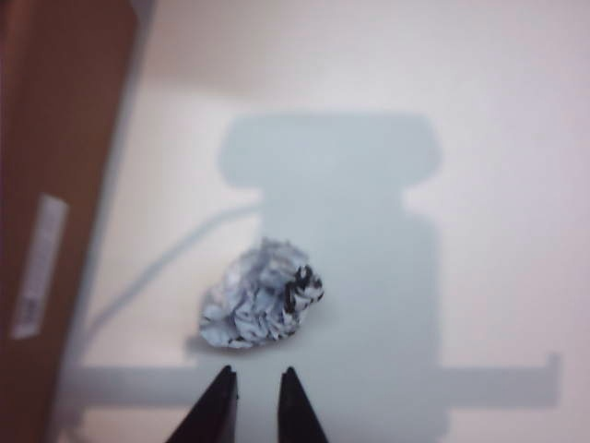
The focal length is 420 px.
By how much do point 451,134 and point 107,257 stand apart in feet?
0.464

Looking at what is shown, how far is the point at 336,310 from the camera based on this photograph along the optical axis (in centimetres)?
16.1

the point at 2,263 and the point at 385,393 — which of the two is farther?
the point at 385,393

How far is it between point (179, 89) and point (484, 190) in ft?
0.412

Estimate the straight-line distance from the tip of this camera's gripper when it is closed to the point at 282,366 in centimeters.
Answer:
6.7

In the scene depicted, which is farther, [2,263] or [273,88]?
[273,88]

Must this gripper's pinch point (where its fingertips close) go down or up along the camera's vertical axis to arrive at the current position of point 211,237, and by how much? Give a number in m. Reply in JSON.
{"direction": "up", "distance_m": 0.030}

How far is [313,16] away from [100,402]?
16.9 cm

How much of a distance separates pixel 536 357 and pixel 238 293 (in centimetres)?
11.7

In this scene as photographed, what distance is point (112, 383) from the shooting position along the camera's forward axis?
158 mm

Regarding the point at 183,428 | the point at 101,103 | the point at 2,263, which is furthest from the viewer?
the point at 101,103

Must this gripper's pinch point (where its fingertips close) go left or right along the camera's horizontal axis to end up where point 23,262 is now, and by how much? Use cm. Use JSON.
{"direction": "left", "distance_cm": 7.1}

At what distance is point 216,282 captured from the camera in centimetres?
16.0

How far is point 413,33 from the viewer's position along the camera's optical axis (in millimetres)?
167

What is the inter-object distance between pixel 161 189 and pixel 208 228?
0.024 m

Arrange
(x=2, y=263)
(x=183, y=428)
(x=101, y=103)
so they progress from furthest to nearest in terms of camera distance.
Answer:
(x=101, y=103), (x=2, y=263), (x=183, y=428)

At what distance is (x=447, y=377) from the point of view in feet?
0.527

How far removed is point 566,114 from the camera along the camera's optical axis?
167 millimetres

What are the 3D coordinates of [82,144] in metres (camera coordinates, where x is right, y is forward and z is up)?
(-0.074, 0.144, 0.026)

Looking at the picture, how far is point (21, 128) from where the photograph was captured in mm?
114

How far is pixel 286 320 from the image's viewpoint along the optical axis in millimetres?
142

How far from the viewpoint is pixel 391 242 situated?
163 mm

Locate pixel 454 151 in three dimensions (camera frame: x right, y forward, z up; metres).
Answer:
(0.061, 0.165, 0.027)

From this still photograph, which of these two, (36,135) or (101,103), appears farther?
(101,103)

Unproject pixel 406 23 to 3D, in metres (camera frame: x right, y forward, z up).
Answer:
(0.042, 0.167, 0.078)

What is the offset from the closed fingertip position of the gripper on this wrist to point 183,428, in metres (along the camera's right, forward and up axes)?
(-0.012, -0.020, 0.000)
